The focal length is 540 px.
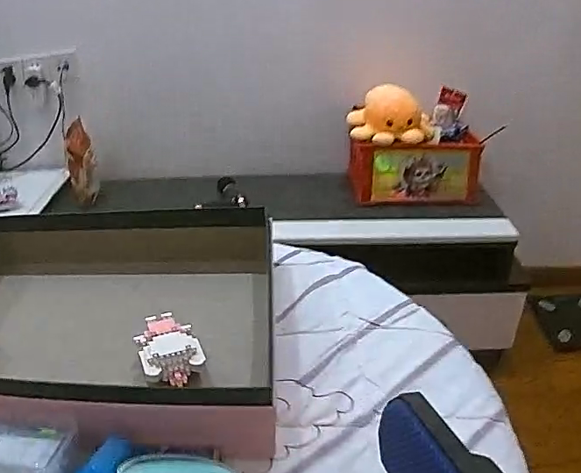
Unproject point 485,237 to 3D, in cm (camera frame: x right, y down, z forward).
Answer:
(46.3, 0.1, 121.4)

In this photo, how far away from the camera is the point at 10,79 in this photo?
1.336 meters

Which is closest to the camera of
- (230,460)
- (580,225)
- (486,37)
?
(230,460)

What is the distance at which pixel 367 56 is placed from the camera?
1394mm

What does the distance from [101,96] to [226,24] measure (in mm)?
401

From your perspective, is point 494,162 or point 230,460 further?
point 494,162

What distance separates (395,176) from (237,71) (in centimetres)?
49.6

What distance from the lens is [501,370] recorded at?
1.403 m

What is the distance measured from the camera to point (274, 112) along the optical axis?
4.756 feet

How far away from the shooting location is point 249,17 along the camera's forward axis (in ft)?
4.355

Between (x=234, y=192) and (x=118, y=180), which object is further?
(x=118, y=180)

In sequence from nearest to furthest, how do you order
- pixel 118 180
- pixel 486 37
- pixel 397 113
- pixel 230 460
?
pixel 230 460, pixel 397 113, pixel 486 37, pixel 118 180

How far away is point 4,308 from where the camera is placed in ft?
1.423

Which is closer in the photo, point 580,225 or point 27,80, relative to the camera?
point 27,80

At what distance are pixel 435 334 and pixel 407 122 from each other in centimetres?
92.6

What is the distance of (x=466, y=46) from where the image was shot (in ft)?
4.555

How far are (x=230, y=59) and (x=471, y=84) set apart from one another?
68.0 cm

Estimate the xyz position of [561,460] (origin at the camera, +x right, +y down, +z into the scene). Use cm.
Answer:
(69.5, 51.9, 112.5)

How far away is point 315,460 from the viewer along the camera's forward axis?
315 mm

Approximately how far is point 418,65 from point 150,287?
1.171 m

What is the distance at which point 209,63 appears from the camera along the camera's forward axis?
1.376 meters

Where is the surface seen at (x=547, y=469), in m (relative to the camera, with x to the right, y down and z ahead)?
(0.648, 0.529, 1.108)

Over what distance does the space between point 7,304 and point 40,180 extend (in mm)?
1076
